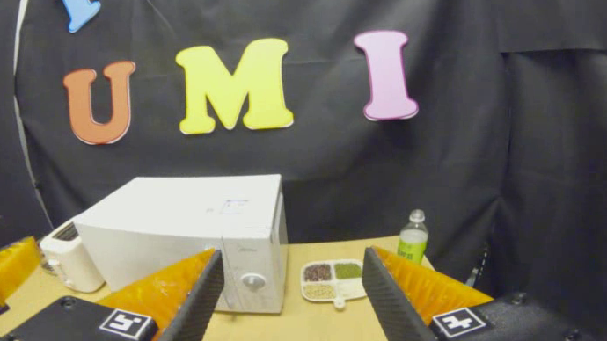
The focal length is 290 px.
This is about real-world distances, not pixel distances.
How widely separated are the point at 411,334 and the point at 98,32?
112.8 cm

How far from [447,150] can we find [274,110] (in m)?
0.57

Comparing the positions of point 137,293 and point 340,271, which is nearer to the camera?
point 137,293

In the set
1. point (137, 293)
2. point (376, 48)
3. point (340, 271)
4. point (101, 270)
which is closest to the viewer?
point (137, 293)

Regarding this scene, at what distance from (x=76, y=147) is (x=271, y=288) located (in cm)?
91.8

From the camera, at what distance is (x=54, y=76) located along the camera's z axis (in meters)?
0.70

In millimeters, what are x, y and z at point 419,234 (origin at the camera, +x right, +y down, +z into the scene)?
(238, 153, 534)

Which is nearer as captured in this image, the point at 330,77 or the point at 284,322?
the point at 284,322

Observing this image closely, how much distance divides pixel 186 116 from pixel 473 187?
99.5 cm

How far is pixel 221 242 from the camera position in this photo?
43.3cm

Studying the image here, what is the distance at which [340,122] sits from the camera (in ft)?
2.71

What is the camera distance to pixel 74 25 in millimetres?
638

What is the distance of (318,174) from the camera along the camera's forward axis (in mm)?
871

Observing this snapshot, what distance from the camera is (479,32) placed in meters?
0.70

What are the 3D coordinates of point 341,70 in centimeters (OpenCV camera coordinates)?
(11.8, -33.4, 78.4)

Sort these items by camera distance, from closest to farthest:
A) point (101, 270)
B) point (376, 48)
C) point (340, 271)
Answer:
point (101, 270) → point (340, 271) → point (376, 48)

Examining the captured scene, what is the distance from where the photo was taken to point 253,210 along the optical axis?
513 millimetres

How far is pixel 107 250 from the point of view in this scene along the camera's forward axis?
0.44 metres

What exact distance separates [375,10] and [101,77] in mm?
951

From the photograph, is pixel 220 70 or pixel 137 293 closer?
pixel 137 293

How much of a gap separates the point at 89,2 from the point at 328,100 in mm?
986

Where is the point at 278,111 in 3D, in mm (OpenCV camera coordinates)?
(-75, -202, 825)

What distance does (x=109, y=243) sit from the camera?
433mm
